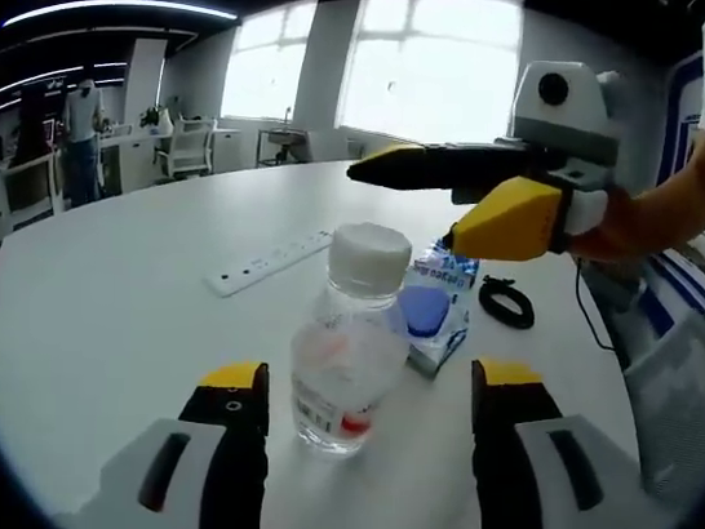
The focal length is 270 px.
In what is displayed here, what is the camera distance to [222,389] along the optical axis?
82mm

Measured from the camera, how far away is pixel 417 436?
19.7 centimetres

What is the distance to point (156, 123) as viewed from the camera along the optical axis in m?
2.21

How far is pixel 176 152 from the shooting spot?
2.11m

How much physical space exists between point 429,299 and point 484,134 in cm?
228.3

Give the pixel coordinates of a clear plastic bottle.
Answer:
[347,349]

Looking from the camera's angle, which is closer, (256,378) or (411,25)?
(256,378)

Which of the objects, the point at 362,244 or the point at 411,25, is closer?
the point at 362,244

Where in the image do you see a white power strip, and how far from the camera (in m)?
[266, 261], 0.413 m

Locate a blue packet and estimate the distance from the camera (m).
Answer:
(434, 306), 0.356 m

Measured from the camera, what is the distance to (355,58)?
233.7cm

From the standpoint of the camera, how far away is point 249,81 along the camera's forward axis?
3129 millimetres

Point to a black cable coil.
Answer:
(506, 302)

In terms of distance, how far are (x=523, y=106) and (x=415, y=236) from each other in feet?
1.55

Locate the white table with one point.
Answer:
(105, 325)

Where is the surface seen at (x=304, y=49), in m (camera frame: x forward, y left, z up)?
(2.558, 0.659, 2.639)

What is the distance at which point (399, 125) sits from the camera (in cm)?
240.4

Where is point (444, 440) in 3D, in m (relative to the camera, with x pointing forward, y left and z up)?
(0.193, -0.077, -0.157)

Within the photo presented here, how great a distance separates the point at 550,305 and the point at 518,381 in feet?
1.50

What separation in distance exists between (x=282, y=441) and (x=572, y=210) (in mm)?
241

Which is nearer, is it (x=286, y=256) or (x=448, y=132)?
(x=286, y=256)

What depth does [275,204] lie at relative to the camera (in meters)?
0.65

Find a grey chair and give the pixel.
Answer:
(686,390)
